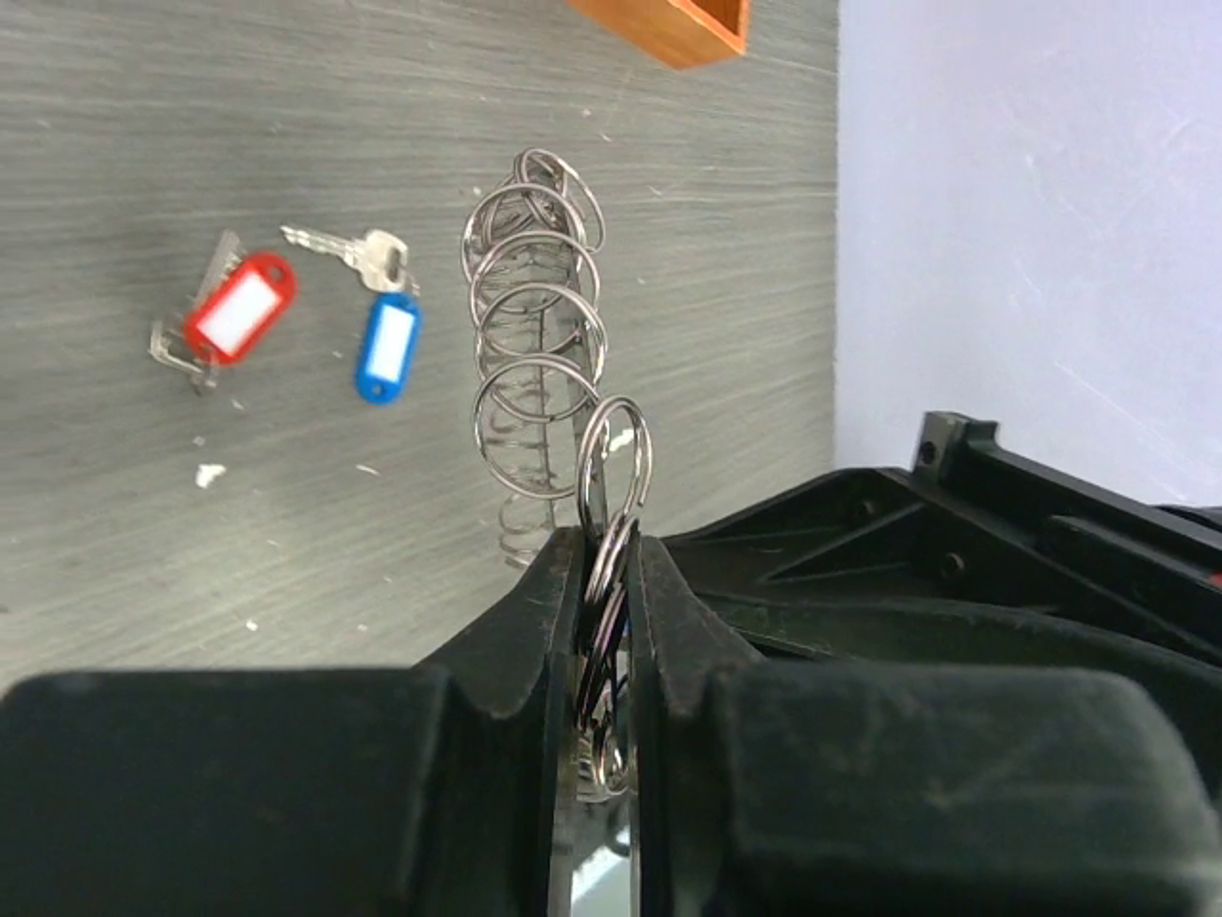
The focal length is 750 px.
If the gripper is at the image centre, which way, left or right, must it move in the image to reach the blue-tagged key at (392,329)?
left
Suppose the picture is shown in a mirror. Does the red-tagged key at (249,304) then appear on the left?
no
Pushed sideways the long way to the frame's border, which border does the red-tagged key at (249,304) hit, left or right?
right
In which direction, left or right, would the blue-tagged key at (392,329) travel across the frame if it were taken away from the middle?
left
